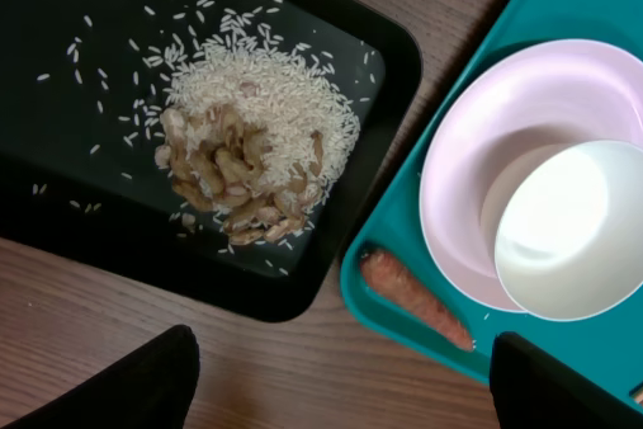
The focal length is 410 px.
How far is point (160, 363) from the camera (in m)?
0.077
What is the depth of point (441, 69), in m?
0.259
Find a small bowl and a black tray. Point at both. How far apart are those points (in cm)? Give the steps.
Small bowl: at (586, 227), depth ≈ 29.5 cm
Black tray: at (22, 128), depth ≈ 23.4 cm
Gap in the image plane ≈ 36.4 cm
Depth gap = 29.5 - 23.4 = 6.1 cm
Total distance = sqrt(gap in the image plane^2 + depth gap^2) = sqrt(36.4^2 + 6.1^2) = 36.9 cm
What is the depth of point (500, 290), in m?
0.303
